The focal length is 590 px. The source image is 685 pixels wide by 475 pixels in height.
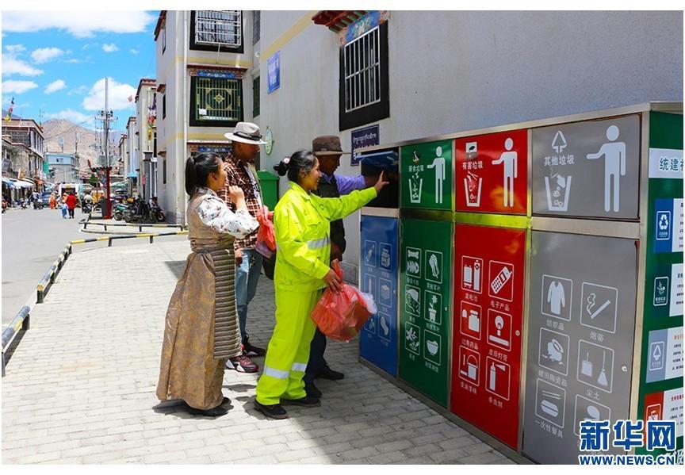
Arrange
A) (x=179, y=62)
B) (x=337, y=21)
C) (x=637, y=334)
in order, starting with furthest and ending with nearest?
1. (x=179, y=62)
2. (x=337, y=21)
3. (x=637, y=334)

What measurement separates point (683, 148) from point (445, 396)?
7.32 feet

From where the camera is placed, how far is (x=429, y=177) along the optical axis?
14.0ft

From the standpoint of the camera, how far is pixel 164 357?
13.8ft

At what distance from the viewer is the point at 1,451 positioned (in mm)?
3656

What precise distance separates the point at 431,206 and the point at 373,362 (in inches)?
65.8

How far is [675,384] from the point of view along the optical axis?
2848 mm

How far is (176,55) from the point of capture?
21797 mm

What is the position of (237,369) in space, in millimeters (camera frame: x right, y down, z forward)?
(-928, 1169, 5230)

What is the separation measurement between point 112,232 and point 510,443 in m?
20.5

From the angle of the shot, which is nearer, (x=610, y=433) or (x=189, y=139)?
(x=610, y=433)

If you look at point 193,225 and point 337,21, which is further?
point 337,21

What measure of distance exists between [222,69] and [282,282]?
1925cm

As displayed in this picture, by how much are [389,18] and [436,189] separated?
3624 millimetres

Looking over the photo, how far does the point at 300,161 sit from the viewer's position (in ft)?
13.6

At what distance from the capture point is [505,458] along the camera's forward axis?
3.50 m

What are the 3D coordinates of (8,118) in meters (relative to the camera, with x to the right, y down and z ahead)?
(-41.43, -14.74, 73.44)

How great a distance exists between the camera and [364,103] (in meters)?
7.75

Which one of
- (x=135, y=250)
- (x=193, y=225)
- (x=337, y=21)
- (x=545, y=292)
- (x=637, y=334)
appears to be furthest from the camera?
(x=135, y=250)

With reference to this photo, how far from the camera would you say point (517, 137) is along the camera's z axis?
340 centimetres

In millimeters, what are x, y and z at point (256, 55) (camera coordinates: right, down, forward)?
(-3074, -6517, 21172)

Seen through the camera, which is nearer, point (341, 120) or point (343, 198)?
point (343, 198)

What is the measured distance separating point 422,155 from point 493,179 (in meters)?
0.82
